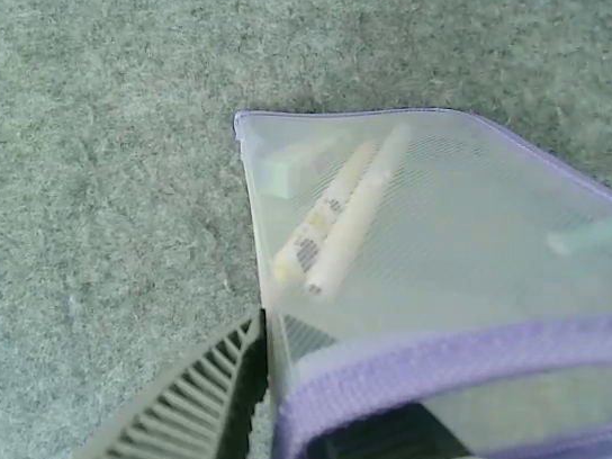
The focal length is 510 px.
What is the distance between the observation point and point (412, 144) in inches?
9.80

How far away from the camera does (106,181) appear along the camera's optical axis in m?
0.28

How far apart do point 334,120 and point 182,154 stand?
0.277ft

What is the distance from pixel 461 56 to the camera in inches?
11.14

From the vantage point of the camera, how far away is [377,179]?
22.9 centimetres

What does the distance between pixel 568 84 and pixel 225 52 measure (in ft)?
0.62

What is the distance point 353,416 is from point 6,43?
0.949 feet

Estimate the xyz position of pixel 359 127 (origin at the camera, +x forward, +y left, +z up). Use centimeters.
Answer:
(26.8, -2.8, 5.3)

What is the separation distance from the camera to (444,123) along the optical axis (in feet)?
0.91

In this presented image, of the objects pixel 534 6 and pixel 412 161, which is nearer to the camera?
pixel 412 161

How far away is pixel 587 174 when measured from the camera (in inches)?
11.05

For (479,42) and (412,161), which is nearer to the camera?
(412,161)

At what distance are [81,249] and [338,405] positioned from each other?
0.23 metres

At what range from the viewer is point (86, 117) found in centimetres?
27.7

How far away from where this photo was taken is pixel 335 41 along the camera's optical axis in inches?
11.11

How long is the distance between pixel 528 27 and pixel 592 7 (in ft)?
0.13

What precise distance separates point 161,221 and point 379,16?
164mm

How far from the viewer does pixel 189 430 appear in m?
0.09

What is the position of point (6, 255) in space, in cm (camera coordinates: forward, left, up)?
(27.2, 15.9, -1.4)

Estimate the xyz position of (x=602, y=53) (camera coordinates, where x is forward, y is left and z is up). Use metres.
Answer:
(0.285, -0.165, 0.098)
